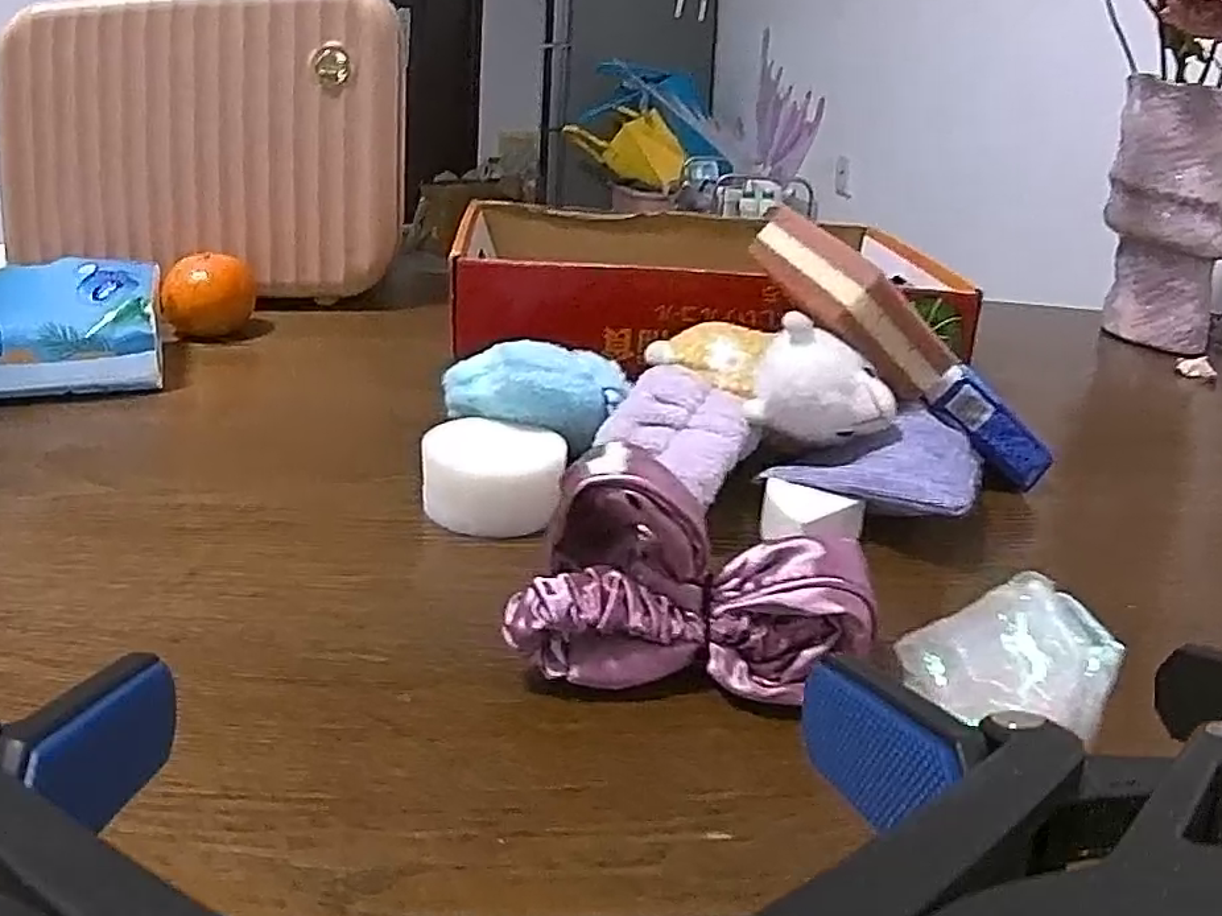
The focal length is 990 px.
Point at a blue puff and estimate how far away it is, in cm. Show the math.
Pixel: (566, 391)
Endpoints: (523, 423), (548, 343)
Size in pixels = √((548 − 523)² + (423 − 343)²) = 84 px
Physical size ≈ 3.7 cm
Depth = focal length × physical size ÷ size in pixels = 990 × 3.7 ÷ 84 = 43.6 cm
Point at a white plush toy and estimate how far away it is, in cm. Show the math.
Pixel: (816, 391)
Endpoints: (792, 441), (852, 347)
Size in pixels = √((852 − 792)² + (441 − 347)²) = 112 px
Physical size ≈ 4.7 cm
Depth = focal length × physical size ÷ size in pixels = 990 × 4.7 ÷ 112 = 41.5 cm
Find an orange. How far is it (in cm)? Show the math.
Pixel: (207, 291)
Endpoints: (207, 252), (207, 338)
Size in pixels = 338 − 252 = 86 px
Physical size ≈ 5.7 cm
Depth = focal length × physical size ÷ size in pixels = 990 × 5.7 ÷ 86 = 65.6 cm
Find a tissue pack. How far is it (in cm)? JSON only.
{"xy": [75, 326], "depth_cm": 51.2}
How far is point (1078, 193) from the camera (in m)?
1.173
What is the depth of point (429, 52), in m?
4.736
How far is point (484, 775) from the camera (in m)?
0.266
